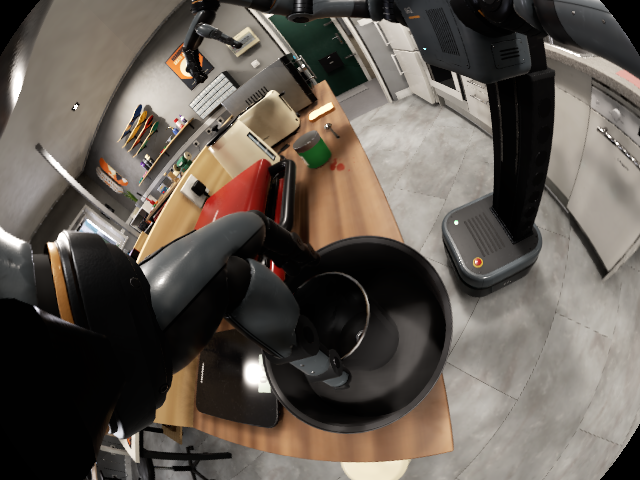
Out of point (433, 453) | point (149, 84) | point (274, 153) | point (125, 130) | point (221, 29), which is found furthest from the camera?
point (125, 130)

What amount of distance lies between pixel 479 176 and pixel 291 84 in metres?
1.333

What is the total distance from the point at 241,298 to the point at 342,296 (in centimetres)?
16.9

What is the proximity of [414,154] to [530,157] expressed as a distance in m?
1.402

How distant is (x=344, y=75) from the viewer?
10.992ft

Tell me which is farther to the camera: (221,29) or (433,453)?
(221,29)

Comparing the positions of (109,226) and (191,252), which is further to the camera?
(109,226)

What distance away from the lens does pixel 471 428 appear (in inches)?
22.10

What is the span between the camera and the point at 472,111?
132.3 centimetres

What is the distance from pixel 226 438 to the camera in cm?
25.0

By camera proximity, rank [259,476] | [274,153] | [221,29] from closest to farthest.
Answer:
[274,153] → [259,476] → [221,29]

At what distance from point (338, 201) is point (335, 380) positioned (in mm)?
350

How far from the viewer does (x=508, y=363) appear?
63.7cm

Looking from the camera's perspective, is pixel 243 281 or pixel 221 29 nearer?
pixel 243 281

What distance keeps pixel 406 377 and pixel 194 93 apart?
3288 mm

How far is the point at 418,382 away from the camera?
0.190 meters

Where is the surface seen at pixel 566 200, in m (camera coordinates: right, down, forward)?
(1.449, -0.232, 0.706)

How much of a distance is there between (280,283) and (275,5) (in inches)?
28.63

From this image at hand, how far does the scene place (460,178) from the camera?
131.8 cm

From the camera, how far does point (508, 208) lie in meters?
0.669

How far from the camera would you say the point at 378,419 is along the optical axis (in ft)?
0.511

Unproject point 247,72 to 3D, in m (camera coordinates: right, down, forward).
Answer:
(-0.872, -2.014, 2.046)

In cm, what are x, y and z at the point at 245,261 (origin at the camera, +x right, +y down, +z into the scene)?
(-3.2, 0.9, 9.1)
